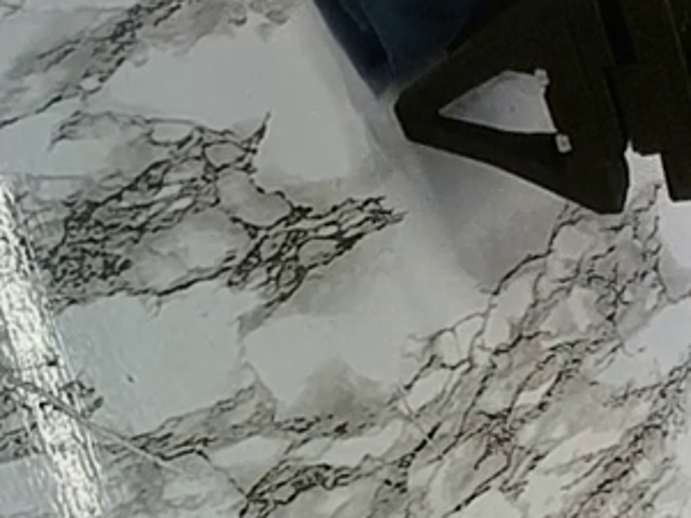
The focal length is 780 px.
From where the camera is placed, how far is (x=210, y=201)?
0.794ft

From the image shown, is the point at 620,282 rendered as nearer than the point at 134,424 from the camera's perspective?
No

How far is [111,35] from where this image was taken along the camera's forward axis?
9.44 inches

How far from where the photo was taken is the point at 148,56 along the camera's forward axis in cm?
24.4

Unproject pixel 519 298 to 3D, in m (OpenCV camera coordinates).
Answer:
(0.066, 0.015, 0.291)

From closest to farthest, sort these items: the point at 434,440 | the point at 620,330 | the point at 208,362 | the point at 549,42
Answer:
the point at 549,42
the point at 208,362
the point at 434,440
the point at 620,330

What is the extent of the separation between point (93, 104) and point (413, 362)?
0.135 meters

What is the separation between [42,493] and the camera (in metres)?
0.197

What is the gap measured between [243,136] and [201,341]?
70mm

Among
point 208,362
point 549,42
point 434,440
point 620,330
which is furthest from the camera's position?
point 620,330

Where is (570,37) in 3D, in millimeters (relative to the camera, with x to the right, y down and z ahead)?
(62, -59, 200)

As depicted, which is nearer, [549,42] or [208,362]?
[549,42]

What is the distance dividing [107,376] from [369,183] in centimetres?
11.3

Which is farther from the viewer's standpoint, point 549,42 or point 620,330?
point 620,330

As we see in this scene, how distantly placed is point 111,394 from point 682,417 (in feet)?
0.804

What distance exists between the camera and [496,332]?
0.282m

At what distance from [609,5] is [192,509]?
187 mm

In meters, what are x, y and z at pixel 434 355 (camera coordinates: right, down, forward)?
(0.031, 0.033, 0.267)

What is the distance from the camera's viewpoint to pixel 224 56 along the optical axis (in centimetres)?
25.7

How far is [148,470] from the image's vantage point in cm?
21.3

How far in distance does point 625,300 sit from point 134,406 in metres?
0.209

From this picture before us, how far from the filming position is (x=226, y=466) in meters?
0.224

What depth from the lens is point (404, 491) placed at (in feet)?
0.819
